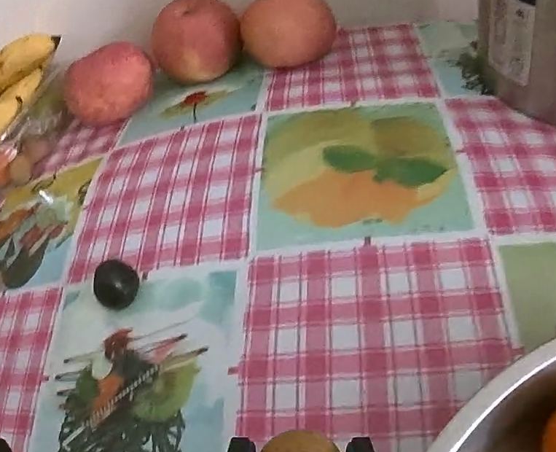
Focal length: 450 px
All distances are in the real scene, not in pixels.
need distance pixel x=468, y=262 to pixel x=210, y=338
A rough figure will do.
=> 130 millimeters
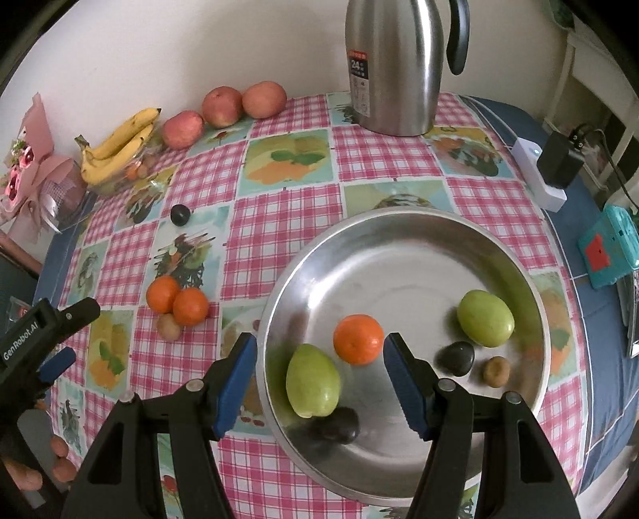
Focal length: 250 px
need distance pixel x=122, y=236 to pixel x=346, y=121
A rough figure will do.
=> 388 millimeters
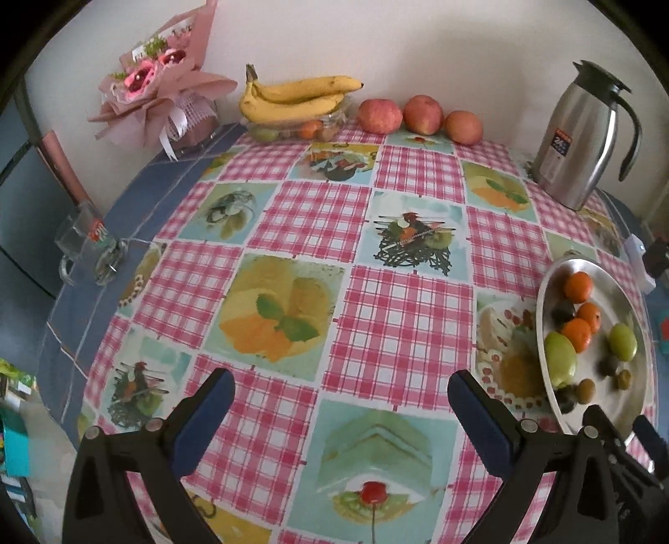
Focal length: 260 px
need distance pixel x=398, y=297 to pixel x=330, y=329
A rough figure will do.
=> 69 millimeters
